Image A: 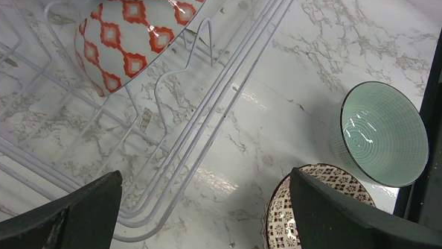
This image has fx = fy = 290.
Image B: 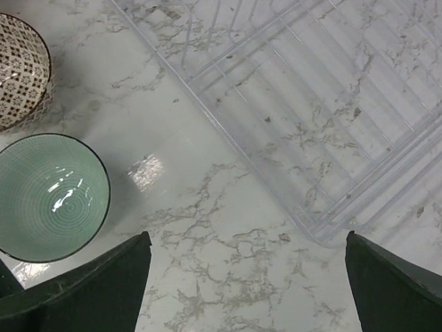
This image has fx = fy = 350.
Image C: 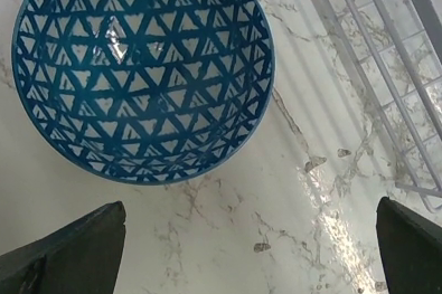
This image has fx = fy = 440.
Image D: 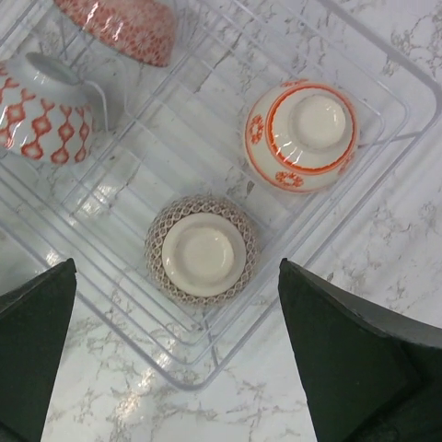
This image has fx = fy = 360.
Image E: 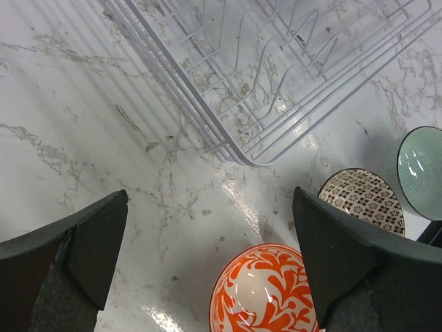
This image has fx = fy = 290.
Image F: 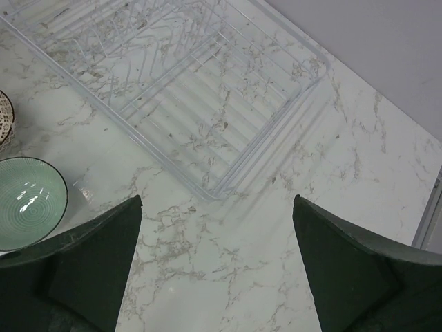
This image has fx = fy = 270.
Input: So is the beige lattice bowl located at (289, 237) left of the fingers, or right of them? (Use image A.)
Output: right
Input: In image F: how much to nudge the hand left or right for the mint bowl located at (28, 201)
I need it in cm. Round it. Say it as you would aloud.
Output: left by twenty-five centimetres
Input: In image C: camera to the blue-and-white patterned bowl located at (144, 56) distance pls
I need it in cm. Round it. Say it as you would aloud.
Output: twenty-five centimetres
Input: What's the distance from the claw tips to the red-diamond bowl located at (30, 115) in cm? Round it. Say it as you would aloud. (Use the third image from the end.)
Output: twenty centimetres
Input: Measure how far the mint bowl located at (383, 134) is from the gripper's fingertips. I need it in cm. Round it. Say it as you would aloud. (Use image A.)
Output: twenty-seven centimetres
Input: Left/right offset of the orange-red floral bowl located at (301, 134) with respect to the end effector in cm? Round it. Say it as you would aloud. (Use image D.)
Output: right by eleven centimetres
